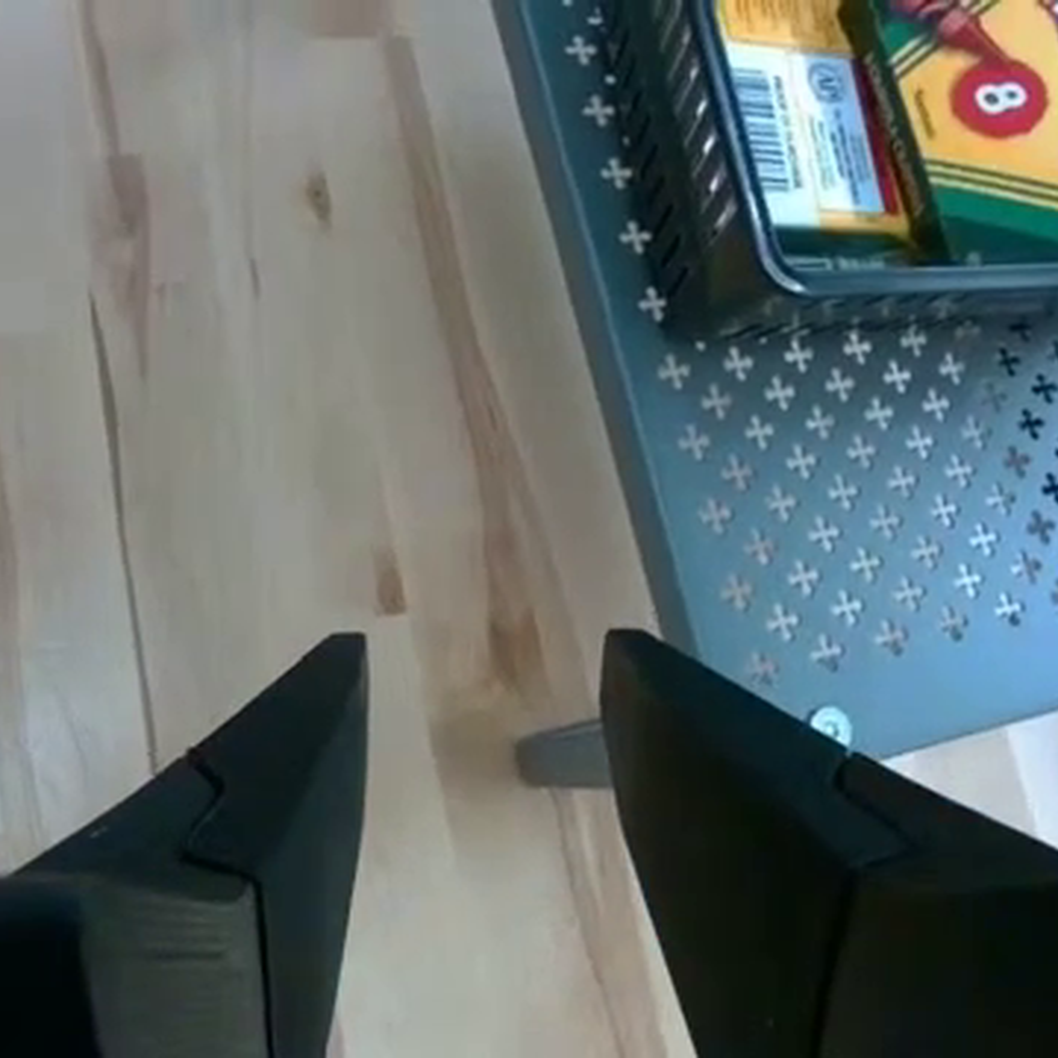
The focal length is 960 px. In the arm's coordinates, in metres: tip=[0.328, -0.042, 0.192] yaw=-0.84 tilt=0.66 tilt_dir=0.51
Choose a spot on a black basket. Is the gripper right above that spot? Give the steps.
Black basket: at (736, 292)
Spot straight below the gripper: (340, 763)
Error right in the picture ≈ 0.057 m
Error up in the picture ≈ 0.080 m
Picture right, in the arm's axes = (cos(yaw), sin(yaw)) = (cos(-0.84), sin(-0.84)) = (0.667, -0.745)
Picture up, in the arm's axes = (-sin(yaw), cos(yaw)) = (0.745, 0.667)
Move = error right × picture right + error up × picture up = 0.057 × (0.667, -0.745) + 0.080 × (0.745, 0.667) = (0.098, 0.011) m
Goal = tip + move = (0.328, -0.042) + (0.098, 0.011) = (0.426, -0.031) m
Distance to move = √(0.098² + 0.011²) = 0.099 m
Lined up (within 0.02 m)? 0.099 ≥ 0.02, so no
